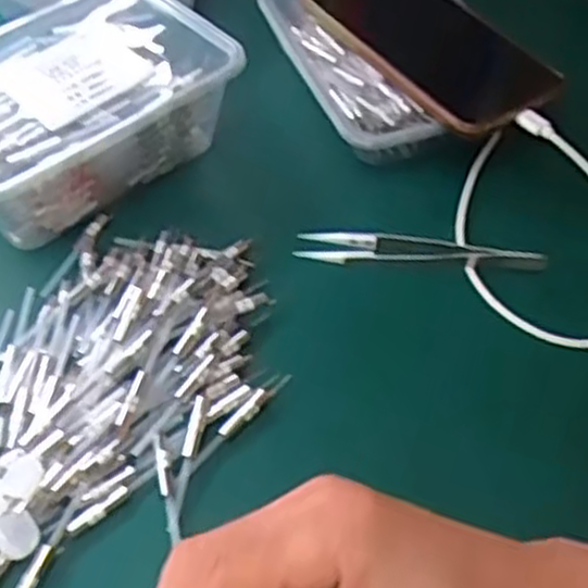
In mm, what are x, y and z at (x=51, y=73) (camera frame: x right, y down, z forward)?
(-132, -120, 463)

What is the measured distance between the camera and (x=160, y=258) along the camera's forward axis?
44.0cm

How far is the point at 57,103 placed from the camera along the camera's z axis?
0.446m

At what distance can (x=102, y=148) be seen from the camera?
0.433 meters

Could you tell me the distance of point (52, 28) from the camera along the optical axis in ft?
1.611

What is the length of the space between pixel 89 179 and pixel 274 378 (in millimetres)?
147

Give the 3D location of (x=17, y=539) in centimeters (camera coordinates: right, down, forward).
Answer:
(-11.0, 9.8, 34.0)

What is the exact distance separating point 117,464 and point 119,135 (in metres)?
0.169

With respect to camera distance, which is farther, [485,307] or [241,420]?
[485,307]

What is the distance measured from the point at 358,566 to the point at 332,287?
22.2 centimetres

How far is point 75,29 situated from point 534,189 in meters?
0.281

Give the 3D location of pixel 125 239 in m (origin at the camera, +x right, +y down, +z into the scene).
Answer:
(-0.091, -0.029, 0.459)

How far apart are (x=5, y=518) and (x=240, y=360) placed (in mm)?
125

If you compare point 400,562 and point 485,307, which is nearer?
point 400,562

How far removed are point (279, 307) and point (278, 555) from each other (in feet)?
0.690

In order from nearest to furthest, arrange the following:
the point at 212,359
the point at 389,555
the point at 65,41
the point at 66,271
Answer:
1. the point at 389,555
2. the point at 212,359
3. the point at 66,271
4. the point at 65,41

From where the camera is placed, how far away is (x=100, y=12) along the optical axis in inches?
20.11

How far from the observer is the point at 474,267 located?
1.451 ft

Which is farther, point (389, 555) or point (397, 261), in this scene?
point (397, 261)

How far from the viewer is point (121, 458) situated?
0.373 metres

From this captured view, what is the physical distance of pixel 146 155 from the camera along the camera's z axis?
46.7 centimetres

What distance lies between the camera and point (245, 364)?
408 mm

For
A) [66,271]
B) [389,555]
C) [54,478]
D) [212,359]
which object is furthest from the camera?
[66,271]
